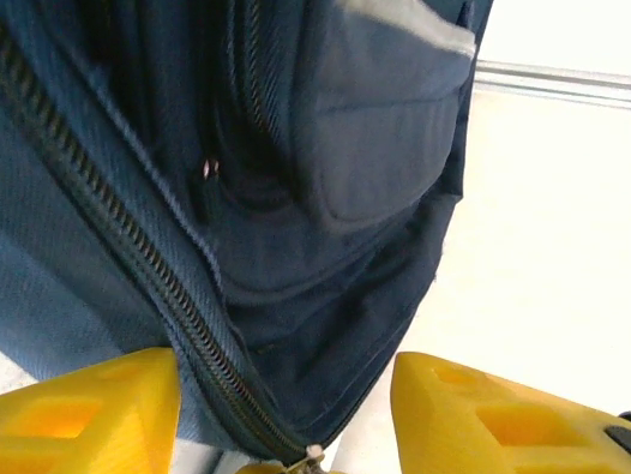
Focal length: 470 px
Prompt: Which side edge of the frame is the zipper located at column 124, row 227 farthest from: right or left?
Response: right

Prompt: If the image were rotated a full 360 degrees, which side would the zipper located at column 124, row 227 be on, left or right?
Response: left

